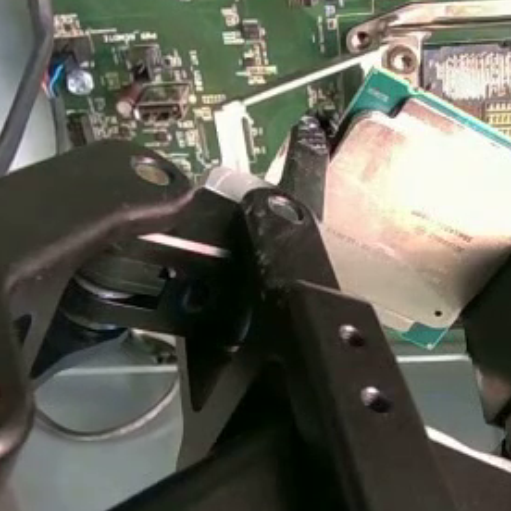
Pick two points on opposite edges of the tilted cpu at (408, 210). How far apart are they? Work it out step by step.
Real span ≈ 4.1 cm
Opposite edges: (326, 164), (502, 263)
Span in pixels = √((502 - 326)² + (263 - 164)²) = 202 px
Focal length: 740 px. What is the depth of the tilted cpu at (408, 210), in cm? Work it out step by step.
Depth = focal length × real span / span in pixels = 740 × 4.1 / 202 = 15.0 cm
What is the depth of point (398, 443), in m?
0.075
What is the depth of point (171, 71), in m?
0.223
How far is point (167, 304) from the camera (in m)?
0.113
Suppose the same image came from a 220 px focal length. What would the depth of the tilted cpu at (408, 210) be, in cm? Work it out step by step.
Depth = focal length × real span / span in pixels = 220 × 4.1 / 202 = 4.5 cm
